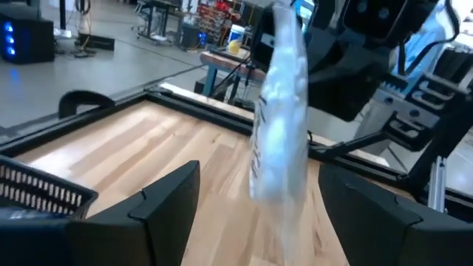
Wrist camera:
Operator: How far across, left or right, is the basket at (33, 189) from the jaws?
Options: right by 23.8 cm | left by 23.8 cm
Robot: left by 23.8 cm
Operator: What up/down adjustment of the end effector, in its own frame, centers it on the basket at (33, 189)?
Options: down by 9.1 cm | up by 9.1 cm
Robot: down by 9.1 cm
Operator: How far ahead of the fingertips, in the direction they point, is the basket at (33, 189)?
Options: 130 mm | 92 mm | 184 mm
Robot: 130 mm
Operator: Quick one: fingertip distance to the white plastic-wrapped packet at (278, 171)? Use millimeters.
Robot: 9 mm
